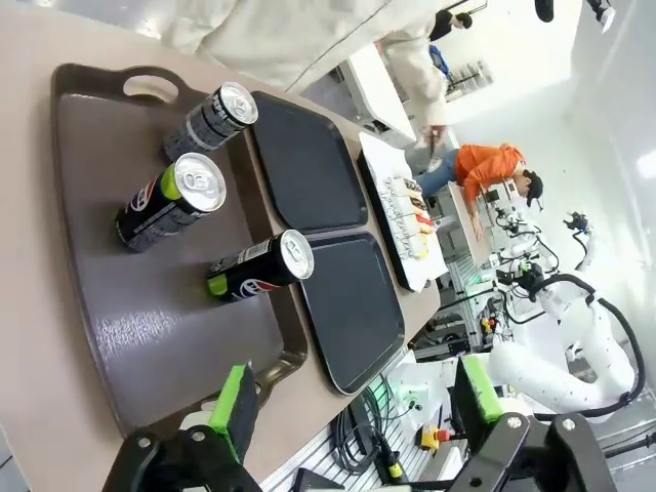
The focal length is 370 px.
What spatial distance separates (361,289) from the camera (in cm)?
71.0

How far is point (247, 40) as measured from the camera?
0.611 metres

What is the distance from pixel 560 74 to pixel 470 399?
11.505ft

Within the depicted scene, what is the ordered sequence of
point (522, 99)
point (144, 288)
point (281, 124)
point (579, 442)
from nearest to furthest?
point (579, 442), point (144, 288), point (281, 124), point (522, 99)

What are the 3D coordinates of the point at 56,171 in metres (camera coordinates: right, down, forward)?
(-0.256, -0.075, 0.280)

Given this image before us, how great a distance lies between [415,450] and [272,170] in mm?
939

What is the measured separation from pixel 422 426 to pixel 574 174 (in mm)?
2897

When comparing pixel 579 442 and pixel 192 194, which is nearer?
pixel 579 442

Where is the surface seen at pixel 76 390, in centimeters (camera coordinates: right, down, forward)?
(-21.1, 11.7, 24.6)

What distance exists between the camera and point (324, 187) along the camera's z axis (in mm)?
707

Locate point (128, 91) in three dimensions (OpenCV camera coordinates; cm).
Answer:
(-24.1, -19.3, 37.5)

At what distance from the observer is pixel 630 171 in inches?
92.12

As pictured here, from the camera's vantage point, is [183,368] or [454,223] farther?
[454,223]

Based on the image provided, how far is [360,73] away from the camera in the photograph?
1.316 m

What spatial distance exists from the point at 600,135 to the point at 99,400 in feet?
11.688

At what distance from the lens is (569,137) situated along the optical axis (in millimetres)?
2741

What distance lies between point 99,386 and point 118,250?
0.432 ft

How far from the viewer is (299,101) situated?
29.45 inches

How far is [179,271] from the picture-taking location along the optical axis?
14.96 inches

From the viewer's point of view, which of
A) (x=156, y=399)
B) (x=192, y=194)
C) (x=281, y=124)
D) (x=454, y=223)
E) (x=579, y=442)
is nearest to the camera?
(x=579, y=442)

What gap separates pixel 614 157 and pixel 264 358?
337.6 centimetres

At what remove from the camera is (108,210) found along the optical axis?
1.060 feet

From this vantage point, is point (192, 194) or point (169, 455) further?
point (192, 194)
